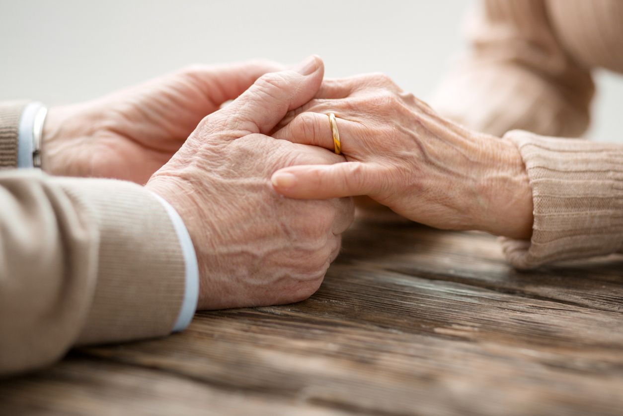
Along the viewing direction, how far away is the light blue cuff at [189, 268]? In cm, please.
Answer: 41.3 centimeters
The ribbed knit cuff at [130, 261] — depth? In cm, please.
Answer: 39.1 centimeters
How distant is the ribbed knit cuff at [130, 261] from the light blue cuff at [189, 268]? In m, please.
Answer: 0.035 meters
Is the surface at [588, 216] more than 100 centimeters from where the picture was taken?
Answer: No
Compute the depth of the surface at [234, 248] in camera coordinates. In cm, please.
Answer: 44.1 centimeters
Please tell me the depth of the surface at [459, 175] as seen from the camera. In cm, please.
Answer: 49.4 centimeters
